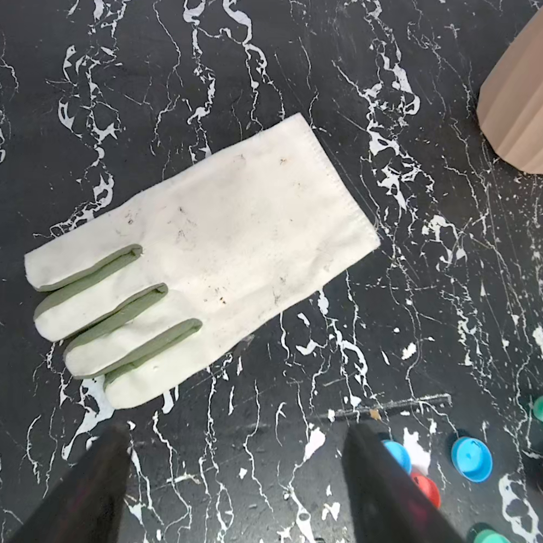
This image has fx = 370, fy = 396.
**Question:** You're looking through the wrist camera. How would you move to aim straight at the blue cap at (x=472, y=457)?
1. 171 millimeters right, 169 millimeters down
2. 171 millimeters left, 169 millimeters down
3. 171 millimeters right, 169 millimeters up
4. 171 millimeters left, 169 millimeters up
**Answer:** 1.

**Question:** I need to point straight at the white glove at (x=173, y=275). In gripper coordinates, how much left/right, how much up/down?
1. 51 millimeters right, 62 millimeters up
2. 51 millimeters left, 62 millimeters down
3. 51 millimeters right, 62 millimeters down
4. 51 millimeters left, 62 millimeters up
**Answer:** 2.

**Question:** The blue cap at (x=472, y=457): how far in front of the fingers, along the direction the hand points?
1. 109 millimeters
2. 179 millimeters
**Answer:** 1.

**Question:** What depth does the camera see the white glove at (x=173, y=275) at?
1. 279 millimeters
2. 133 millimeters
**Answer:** 1.

